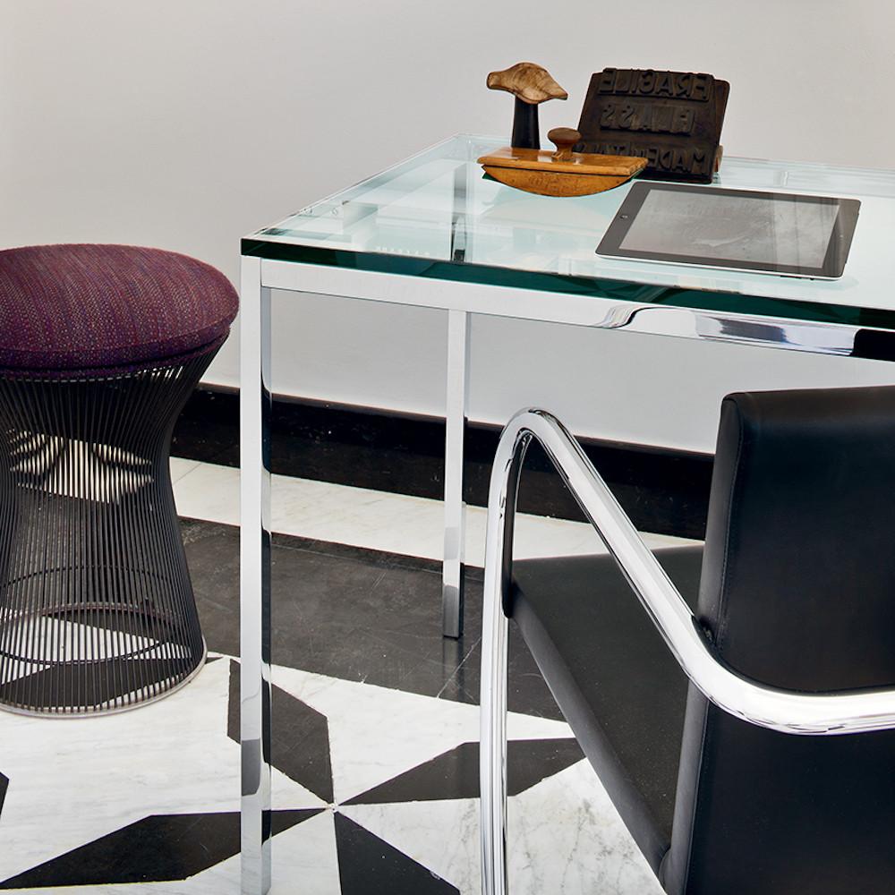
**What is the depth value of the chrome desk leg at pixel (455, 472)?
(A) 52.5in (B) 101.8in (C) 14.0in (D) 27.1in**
B

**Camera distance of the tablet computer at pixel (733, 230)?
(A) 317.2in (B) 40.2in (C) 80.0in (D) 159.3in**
C

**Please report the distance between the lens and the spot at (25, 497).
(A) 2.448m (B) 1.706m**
A

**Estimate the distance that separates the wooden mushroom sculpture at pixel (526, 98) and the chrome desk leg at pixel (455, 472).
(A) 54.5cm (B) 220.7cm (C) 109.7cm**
A

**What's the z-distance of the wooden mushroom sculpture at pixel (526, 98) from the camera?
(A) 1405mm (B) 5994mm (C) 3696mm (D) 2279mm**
D

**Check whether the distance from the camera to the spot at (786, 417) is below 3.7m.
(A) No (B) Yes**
B

